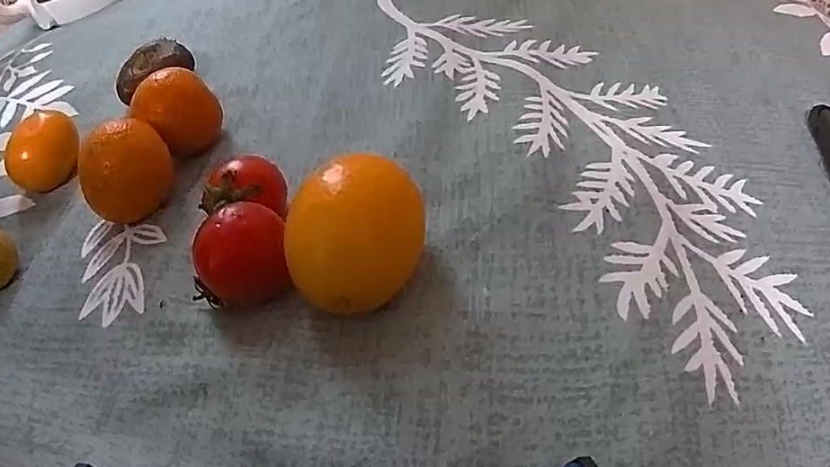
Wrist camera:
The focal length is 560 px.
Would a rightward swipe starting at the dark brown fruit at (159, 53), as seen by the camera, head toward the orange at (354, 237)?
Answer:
Yes
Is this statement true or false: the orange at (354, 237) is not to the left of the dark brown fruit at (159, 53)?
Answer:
True
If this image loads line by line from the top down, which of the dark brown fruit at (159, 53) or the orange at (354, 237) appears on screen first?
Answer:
The dark brown fruit
